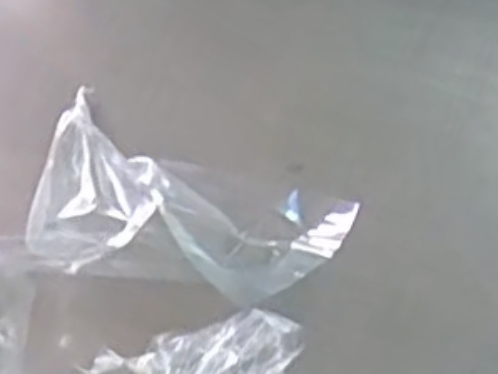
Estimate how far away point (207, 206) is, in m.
0.873
